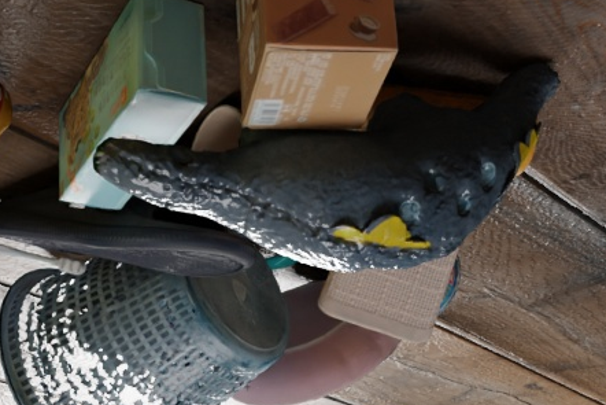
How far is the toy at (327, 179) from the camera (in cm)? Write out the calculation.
Endpoints: (94, 165), (560, 80)
Physical size ≈ 30.9 cm
Apparent size = √((560 − 94)² + (165 − 80)²) = 474 px
Focal length ≈ 1260 px
Depth = focal length × physical size ÷ apparent size = 1260 × 30.9 ÷ 474 = 82.1 cm
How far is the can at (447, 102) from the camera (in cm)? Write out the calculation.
Endpoints: (385, 85), (533, 159)
Physical size ≈ 12.1 cm
Apparent size = √((533 − 385)² + (159 − 85)²) = 165 px
Depth = focal length × physical size ÷ apparent size = 1260 × 12.1 ÷ 165 = 92.4 cm
